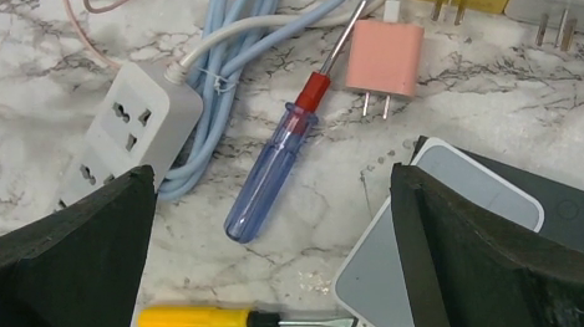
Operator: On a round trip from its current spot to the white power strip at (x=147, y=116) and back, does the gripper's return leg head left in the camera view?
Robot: no
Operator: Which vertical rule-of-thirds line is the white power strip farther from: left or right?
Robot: right
